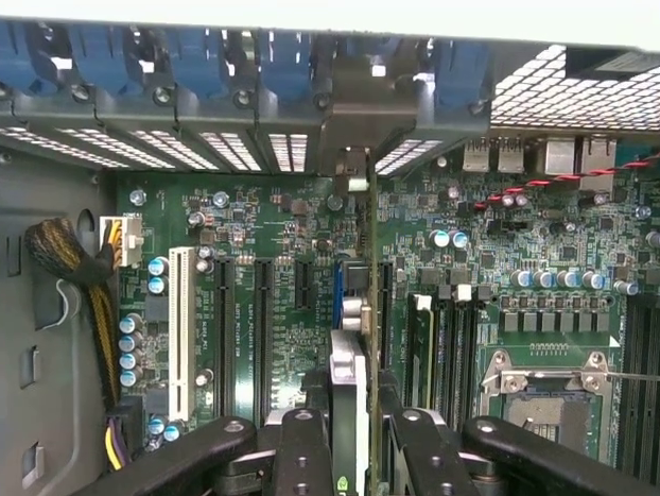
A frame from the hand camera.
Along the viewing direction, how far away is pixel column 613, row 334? 233 millimeters
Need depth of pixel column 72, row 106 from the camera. 104 millimeters
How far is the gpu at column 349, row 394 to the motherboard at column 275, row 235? 106 millimeters
